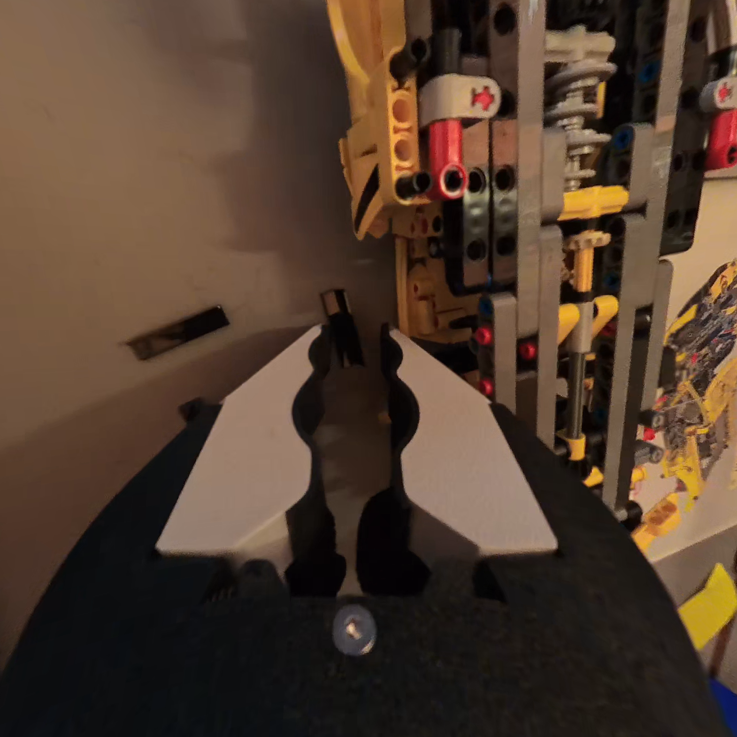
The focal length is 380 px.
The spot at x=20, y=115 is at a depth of 11 cm.
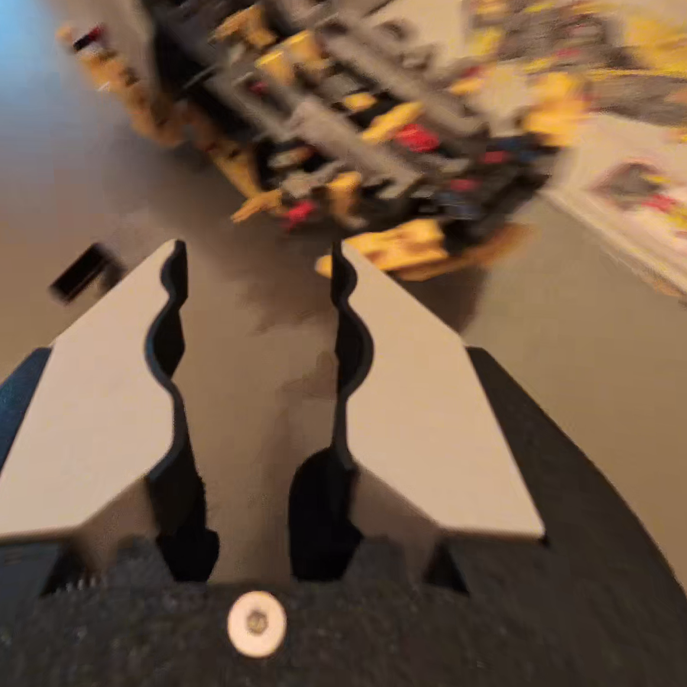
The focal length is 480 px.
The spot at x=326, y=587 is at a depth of 6 cm.
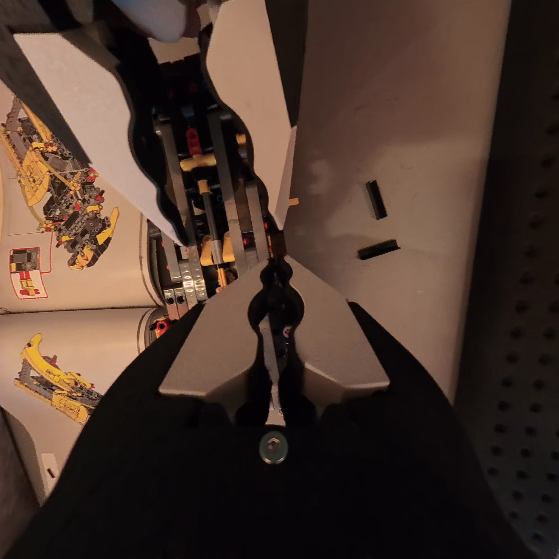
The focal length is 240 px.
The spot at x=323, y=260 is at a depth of 22 cm.
